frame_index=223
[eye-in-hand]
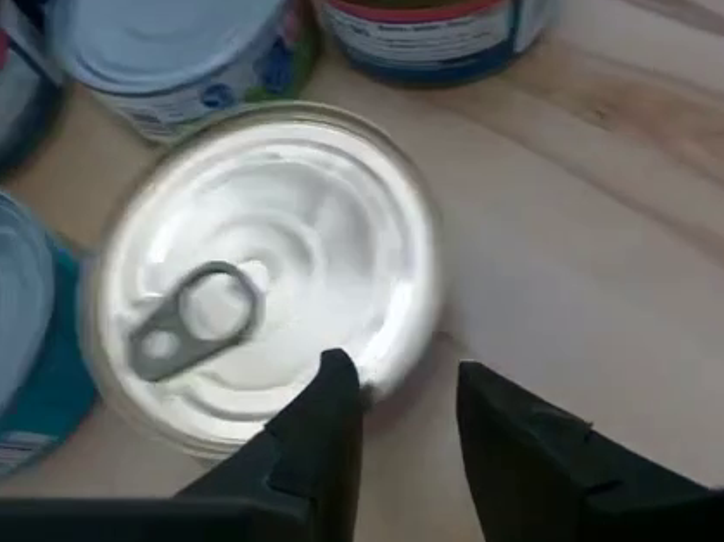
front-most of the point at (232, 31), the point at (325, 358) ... point at (325, 358)
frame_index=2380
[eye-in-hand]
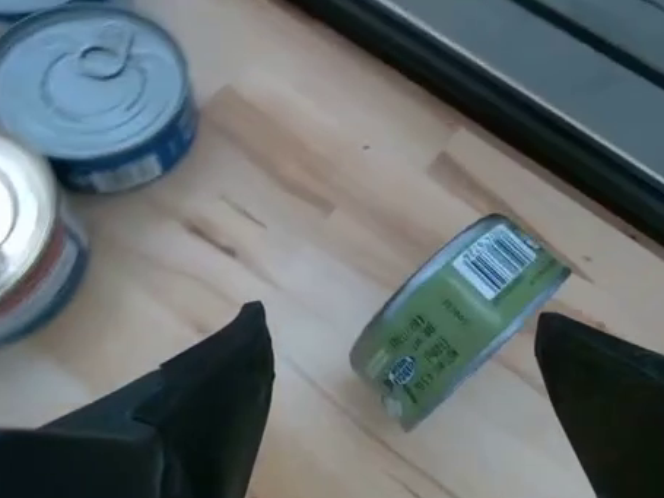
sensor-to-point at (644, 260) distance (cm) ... 25
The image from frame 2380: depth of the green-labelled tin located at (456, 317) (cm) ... 14
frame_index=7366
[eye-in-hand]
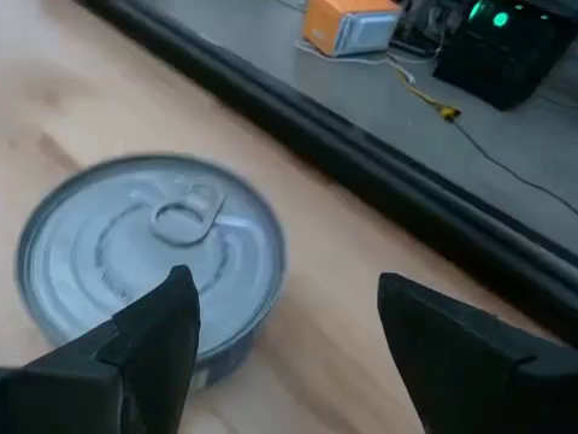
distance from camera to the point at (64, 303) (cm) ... 10
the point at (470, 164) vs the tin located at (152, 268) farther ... point at (470, 164)
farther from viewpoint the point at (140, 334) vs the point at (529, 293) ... point at (529, 293)
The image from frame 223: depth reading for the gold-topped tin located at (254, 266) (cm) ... 13
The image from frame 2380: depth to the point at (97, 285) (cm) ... 22
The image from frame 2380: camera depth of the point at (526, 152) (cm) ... 26
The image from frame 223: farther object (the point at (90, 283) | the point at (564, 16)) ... point at (564, 16)
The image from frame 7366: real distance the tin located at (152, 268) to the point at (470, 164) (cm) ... 171
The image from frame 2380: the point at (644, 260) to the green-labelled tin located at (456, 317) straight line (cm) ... 17
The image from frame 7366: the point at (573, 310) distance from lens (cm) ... 18
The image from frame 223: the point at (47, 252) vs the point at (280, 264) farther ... point at (47, 252)
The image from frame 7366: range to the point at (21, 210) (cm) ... 16
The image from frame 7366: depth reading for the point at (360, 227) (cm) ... 20
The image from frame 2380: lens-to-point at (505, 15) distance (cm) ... 152
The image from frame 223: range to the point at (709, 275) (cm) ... 15
